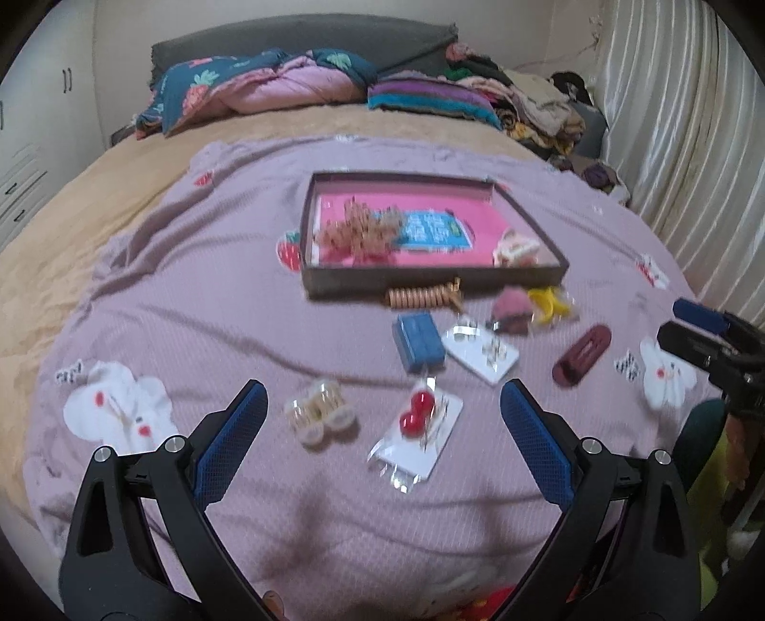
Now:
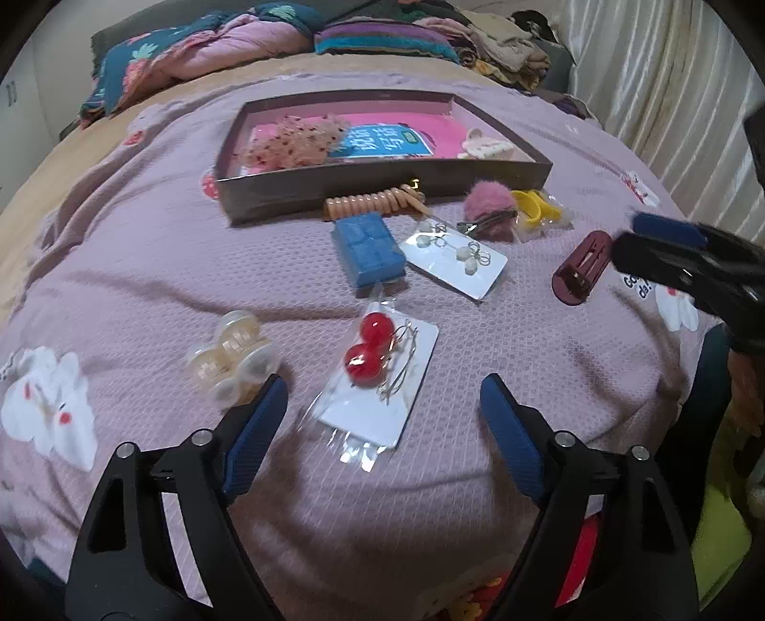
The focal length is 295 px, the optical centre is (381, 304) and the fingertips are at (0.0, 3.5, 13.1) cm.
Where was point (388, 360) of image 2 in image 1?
[428, 422]
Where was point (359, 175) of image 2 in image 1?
[415, 273]
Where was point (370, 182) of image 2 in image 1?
[423, 280]
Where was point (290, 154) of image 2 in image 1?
[359, 243]
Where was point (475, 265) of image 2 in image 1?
[494, 358]
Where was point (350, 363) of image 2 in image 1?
[403, 422]
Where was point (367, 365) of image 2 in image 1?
[414, 424]
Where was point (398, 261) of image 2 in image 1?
[441, 353]
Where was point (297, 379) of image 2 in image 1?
[362, 429]
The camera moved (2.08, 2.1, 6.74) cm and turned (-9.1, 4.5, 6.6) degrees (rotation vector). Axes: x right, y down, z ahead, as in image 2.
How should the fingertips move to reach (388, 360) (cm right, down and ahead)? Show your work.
Same point in image 1: (428, 422)
Lens distortion: too large to triangulate
Depth by eye ≈ 13.6 cm
Right of the camera = (x - centre x) × depth / focal length = (388 - 381) × 13.6 / 295 = 0.3 cm
Down from the camera = (y - centre y) × depth / focal length = (360 - 304) × 13.6 / 295 = 2.6 cm
From the fingertips = (right, down, depth) - fingertips = (0.3, 2.6, 13.6) - (0.0, 3.5, 13.1) = (0.3, -0.9, 0.5) cm
Would the fingertips close on that exact spot? maybe
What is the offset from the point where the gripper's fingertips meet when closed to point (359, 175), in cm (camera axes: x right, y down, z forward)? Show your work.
Same point in image 1: (415, 273)
Lens distortion: too large to triangulate
Depth by eye ≈ 19.4 cm
Right of the camera ≈ -1.5 cm
Down from the camera ≈ -9.1 cm
From the fingertips = (right, down, depth) - fingertips = (-1.5, -9.1, 19.4) - (0.0, 3.5, 13.1) = (-1.5, -12.6, 6.3) cm
Would the fingertips close on that exact spot? no
